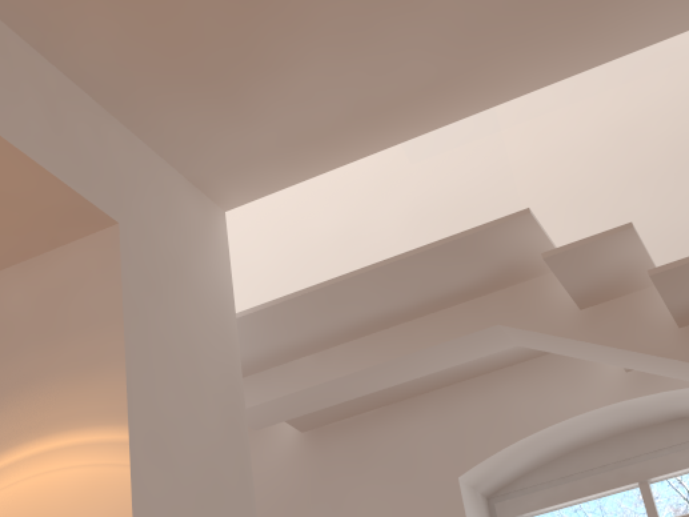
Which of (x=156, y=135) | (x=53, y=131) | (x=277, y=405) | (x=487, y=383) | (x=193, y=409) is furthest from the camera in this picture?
(x=487, y=383)

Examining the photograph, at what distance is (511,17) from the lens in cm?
359

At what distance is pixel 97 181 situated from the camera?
3497mm

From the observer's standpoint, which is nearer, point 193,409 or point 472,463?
point 193,409

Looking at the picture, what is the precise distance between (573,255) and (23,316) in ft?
5.65

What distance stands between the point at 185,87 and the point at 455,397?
1.97 metres

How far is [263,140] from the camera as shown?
3955 millimetres

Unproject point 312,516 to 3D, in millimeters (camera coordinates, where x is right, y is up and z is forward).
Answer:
(-135, -1079, 5032)

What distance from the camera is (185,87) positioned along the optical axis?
144 inches

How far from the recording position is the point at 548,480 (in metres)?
5.02

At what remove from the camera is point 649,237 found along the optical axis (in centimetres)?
488

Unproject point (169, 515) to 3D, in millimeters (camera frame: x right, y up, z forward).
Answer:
(-476, -697, 3262)

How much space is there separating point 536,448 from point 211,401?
5.63ft

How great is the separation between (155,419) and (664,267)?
1.58 meters

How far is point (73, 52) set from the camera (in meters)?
3.44

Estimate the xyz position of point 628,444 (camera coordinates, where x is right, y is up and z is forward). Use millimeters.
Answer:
(1169, -763, 4935)

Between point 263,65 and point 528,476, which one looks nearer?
point 263,65

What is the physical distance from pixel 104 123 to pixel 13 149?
0.54 m

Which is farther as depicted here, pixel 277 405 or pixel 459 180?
pixel 459 180

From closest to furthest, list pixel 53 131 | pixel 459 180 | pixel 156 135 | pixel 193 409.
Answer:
pixel 53 131 < pixel 193 409 < pixel 156 135 < pixel 459 180

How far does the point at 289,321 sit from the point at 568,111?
5.90ft

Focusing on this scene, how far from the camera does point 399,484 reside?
492 centimetres

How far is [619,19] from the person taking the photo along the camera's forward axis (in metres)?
3.67
